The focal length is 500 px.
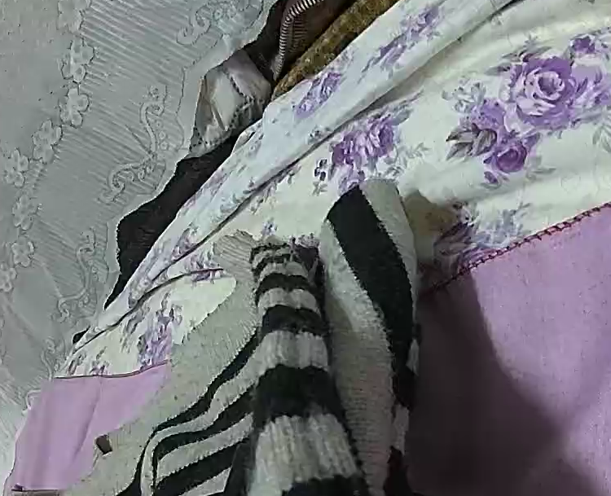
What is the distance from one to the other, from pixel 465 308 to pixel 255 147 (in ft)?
0.722

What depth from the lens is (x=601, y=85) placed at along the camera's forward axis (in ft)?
0.451

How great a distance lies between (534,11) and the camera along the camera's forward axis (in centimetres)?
17.0

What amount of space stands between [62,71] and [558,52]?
1.624 ft

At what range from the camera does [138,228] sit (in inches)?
23.39

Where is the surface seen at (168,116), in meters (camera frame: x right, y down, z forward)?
(-0.144, -0.142, 0.508)

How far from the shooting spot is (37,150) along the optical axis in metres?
0.539

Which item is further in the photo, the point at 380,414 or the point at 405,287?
the point at 405,287

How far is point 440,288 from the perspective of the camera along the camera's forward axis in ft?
0.514

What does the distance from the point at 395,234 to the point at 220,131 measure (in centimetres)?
40.5

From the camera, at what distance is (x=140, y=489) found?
0.748ft

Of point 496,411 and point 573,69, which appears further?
point 573,69

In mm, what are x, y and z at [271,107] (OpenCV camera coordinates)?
(-27, -115, 398)

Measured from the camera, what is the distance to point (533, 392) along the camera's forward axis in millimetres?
107

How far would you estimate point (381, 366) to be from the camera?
11.9cm

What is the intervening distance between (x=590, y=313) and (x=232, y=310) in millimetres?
183

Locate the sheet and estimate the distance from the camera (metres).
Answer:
(600,48), 0.143 metres

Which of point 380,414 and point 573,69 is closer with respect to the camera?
point 380,414
